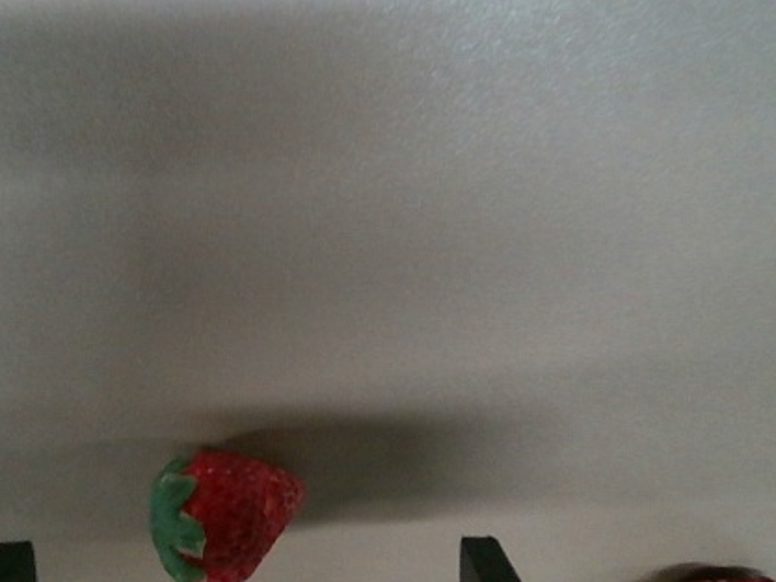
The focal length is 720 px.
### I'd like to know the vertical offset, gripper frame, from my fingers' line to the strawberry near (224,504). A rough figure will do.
up 1 cm

